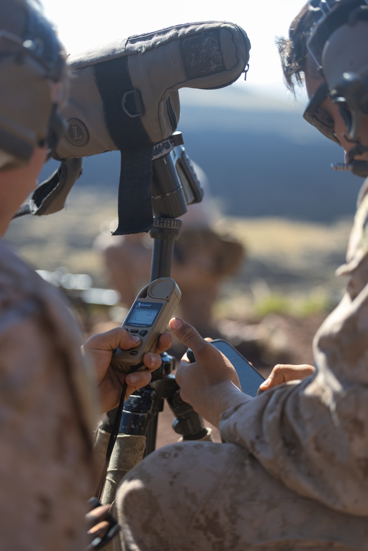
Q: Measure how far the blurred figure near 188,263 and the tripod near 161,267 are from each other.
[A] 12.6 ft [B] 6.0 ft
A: [B]
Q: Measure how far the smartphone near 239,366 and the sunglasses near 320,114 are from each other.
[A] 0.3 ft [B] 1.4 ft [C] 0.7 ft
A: [B]
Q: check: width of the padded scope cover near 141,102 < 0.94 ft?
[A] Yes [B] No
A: [A]
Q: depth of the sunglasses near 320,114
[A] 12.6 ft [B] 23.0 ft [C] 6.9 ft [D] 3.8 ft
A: [D]
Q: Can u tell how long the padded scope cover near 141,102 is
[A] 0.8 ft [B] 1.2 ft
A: [B]
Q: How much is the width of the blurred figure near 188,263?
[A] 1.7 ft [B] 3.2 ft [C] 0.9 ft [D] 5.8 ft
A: [A]
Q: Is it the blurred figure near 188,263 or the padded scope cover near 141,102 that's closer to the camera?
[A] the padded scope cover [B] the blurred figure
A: [A]
